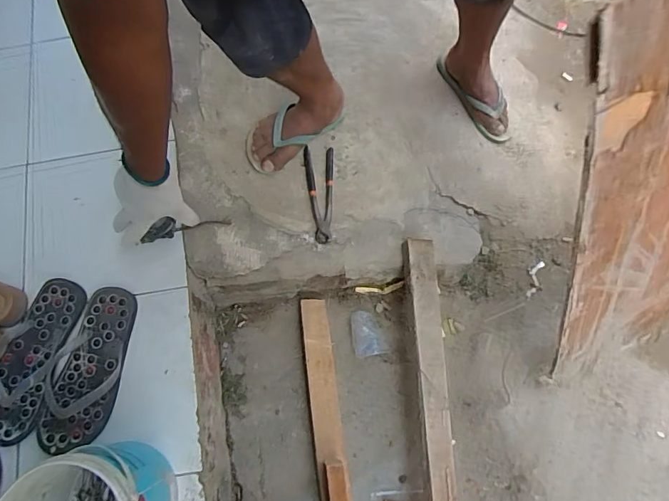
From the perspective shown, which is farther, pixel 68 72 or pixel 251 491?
pixel 68 72

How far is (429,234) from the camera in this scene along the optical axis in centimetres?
100.0

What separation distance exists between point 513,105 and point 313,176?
0.64 metres

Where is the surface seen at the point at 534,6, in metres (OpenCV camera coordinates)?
(0.603, -0.746, 1.394)

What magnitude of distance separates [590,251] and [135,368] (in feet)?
2.28

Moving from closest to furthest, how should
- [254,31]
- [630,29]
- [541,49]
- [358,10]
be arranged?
1. [630,29]
2. [254,31]
3. [358,10]
4. [541,49]

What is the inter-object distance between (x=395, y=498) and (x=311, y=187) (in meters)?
0.65

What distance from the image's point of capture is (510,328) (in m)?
1.04

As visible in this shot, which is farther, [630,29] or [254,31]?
[254,31]

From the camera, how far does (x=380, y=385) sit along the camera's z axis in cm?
94.9

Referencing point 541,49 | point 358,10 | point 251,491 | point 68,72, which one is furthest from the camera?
point 541,49

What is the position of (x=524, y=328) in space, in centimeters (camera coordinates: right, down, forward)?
(43.1, 17.9, 104.6)

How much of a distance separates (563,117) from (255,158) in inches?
34.83

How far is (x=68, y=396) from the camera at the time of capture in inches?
27.28

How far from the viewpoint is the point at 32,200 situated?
2.678 feet

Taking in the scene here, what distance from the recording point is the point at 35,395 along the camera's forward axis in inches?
27.20

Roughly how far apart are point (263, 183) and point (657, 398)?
37.15 inches

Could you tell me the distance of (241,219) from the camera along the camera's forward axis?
84.0cm

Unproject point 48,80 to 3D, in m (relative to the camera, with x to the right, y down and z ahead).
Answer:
(-0.645, -0.383, 0.907)

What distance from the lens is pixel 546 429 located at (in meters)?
0.94

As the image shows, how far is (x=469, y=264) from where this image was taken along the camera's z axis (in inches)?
40.60

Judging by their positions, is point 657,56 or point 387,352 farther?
point 387,352

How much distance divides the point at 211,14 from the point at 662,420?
3.728 ft
